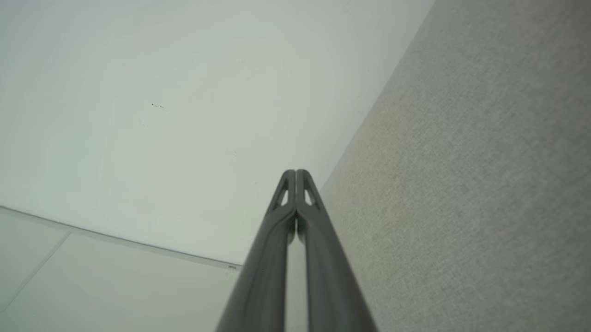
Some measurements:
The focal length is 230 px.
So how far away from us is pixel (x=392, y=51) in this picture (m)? It's about 0.538m away.
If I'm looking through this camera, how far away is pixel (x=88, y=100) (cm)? Close to 65.5cm.
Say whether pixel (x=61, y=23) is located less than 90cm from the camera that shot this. Yes
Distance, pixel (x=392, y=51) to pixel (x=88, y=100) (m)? Around 0.867m, point to point.
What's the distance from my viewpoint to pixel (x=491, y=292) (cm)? Maybe 14.0cm.
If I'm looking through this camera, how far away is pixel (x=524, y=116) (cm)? It's about 14.9cm away.
